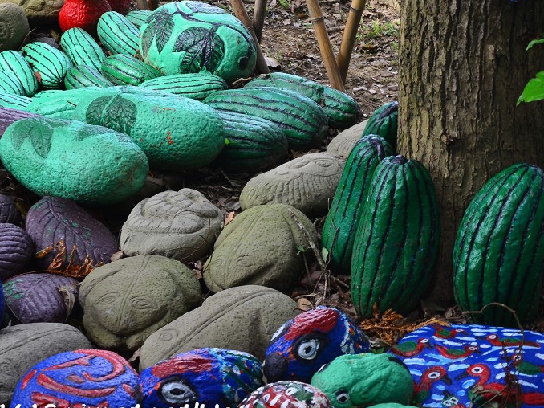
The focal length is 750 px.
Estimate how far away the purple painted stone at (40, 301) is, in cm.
271.7
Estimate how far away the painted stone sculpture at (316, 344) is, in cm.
231.4
